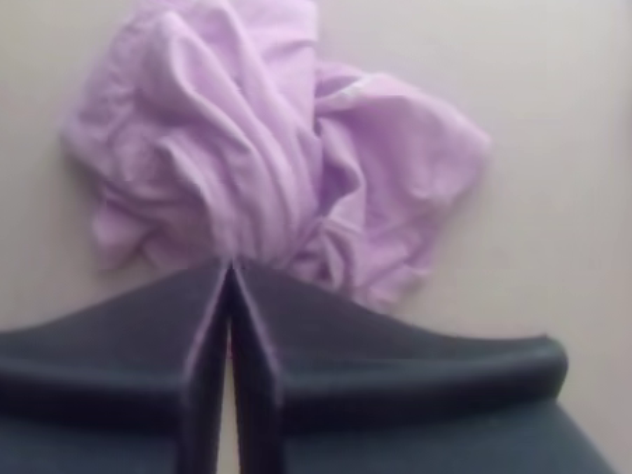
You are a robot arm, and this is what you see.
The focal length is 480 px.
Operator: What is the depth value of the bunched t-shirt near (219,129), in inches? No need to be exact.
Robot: 8 in
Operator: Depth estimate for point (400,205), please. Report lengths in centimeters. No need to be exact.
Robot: 25 cm
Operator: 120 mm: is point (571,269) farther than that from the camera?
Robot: yep
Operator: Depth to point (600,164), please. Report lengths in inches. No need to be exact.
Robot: 9 in
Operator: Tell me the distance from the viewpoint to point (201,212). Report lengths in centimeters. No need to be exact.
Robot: 23 cm
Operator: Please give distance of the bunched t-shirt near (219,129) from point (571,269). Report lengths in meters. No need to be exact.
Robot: 0.20 m
